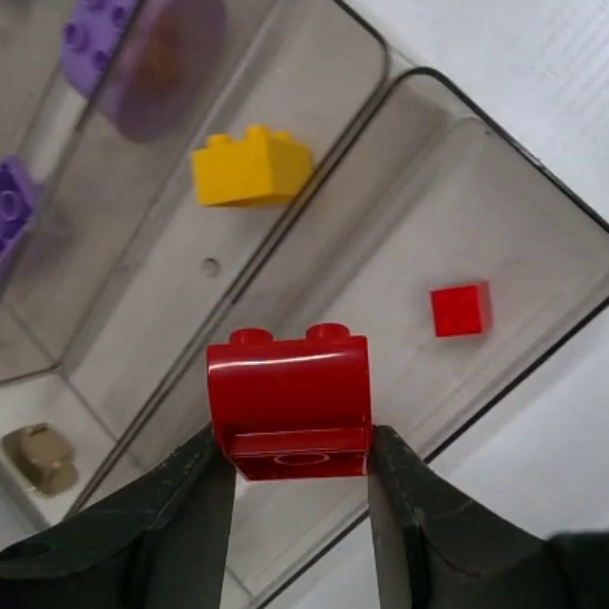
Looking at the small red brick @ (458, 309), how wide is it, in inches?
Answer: 0.8 in
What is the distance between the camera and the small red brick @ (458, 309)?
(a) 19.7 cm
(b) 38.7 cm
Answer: (a)
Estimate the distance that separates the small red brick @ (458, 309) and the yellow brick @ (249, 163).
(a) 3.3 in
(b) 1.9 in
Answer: (a)
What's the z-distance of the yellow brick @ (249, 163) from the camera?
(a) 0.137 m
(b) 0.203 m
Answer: (b)
